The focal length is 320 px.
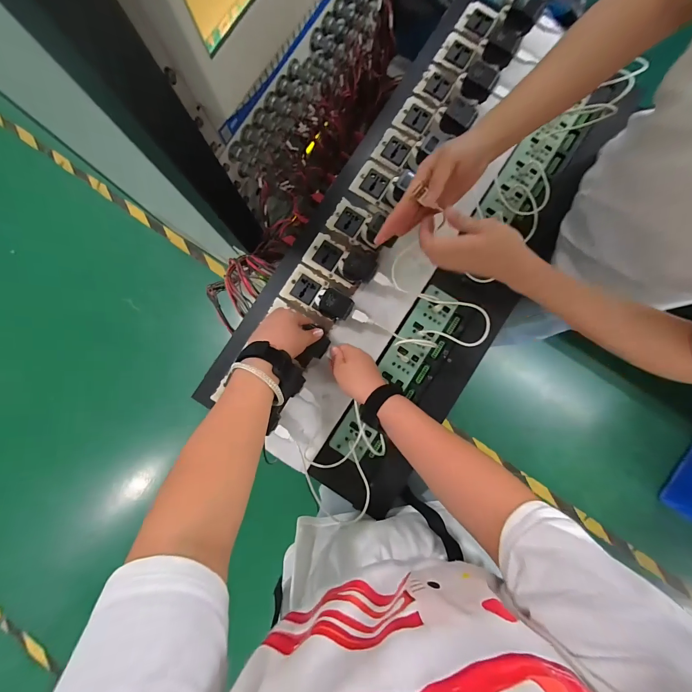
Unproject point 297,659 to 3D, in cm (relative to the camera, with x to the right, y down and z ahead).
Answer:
(-3.1, 19.9, 20.1)

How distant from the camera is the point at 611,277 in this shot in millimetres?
430

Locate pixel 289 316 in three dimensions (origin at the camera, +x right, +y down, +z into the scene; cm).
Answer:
(-8.0, -4.1, 44.3)

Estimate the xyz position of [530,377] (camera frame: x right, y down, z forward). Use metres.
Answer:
(0.802, 0.137, 1.375)

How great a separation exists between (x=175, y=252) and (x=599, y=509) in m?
2.26

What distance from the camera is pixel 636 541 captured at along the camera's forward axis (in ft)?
4.12

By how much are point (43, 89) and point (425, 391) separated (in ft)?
4.18

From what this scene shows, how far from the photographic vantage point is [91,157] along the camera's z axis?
1006 mm

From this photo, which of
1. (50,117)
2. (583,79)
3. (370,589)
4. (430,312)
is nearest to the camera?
(370,589)

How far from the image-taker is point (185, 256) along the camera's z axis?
1.65 metres

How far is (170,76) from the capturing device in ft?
1.17

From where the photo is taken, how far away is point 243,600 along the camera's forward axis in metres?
0.49

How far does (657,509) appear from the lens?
122.2 cm

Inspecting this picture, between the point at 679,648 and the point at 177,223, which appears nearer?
the point at 679,648

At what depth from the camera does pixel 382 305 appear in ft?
1.71

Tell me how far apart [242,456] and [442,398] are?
1.161 ft

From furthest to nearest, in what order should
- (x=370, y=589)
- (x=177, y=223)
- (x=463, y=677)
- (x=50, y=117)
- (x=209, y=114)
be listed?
(x=177, y=223) > (x=50, y=117) > (x=209, y=114) > (x=370, y=589) > (x=463, y=677)

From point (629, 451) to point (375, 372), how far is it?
1.39 meters

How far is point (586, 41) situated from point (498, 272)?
236mm

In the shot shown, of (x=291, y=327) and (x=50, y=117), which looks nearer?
(x=291, y=327)

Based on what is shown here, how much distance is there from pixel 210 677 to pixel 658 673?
252 millimetres

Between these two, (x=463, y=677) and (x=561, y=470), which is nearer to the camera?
(x=463, y=677)

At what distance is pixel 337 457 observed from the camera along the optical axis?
53.2 cm
